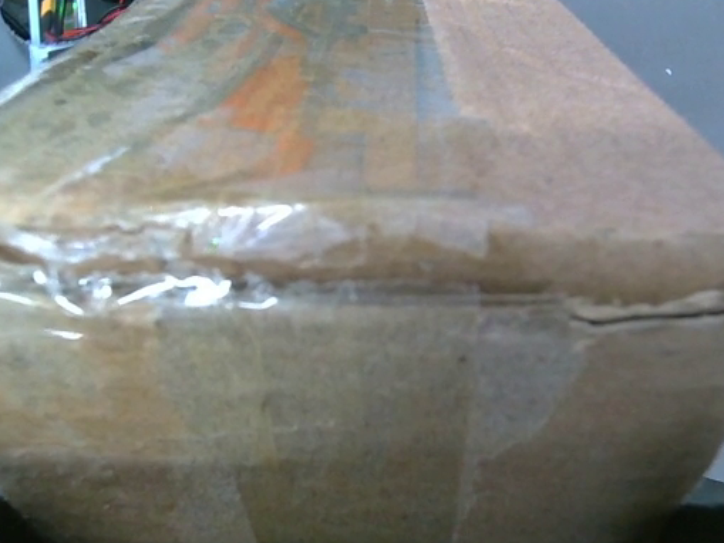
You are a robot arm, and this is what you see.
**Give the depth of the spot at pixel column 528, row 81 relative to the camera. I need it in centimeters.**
6.9 centimeters.

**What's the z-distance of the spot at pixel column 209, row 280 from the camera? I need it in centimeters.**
5.0 centimeters.

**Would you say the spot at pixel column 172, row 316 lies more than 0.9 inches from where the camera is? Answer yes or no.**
Yes.

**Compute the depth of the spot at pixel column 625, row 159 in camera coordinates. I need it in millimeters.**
59 millimeters.

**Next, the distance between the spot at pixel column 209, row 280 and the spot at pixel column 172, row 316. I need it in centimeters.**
0.5 centimeters.

